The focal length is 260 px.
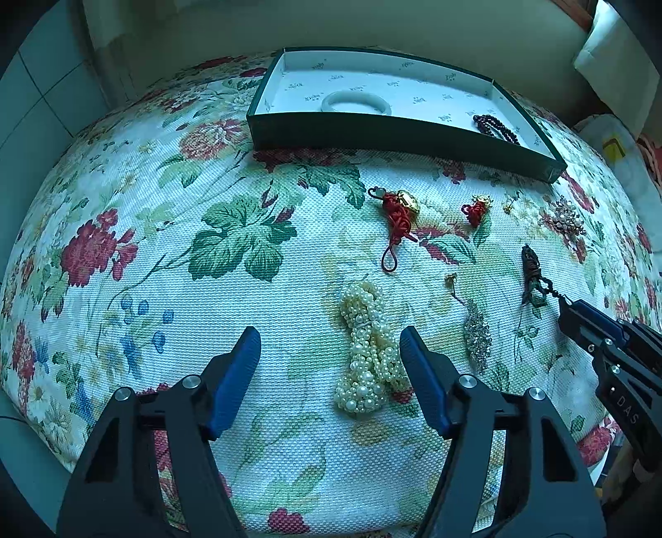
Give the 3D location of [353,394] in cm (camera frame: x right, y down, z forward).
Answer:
(1.0, 5.7, 10.5)

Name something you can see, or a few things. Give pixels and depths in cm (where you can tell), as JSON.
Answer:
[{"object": "necklace", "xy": [532, 271]}, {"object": "smaller red charm", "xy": [476, 209], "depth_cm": 15.6}, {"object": "rhinestone drop earring", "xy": [476, 331], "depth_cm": 12.4}, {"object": "white bangle", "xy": [356, 98]}]

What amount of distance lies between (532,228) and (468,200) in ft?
0.230

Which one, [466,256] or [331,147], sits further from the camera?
[331,147]

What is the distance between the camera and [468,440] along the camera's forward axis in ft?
0.162

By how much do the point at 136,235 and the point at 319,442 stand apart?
0.610 ft

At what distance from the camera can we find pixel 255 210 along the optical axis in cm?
16.2

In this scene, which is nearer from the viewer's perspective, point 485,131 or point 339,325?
point 339,325

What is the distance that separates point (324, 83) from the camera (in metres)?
0.250

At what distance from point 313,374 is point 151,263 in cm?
12.8

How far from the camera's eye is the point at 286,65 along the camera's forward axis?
0.268 meters

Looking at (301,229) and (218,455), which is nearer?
(218,455)

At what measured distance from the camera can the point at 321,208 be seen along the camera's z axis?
0.164 metres

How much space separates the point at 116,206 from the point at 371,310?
229mm

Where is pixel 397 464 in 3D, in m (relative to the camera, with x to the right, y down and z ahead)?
(0.035, 0.101, 0.099)

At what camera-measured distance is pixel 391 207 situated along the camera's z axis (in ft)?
0.507

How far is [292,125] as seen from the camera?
0.168 metres

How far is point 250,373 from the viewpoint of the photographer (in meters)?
0.100
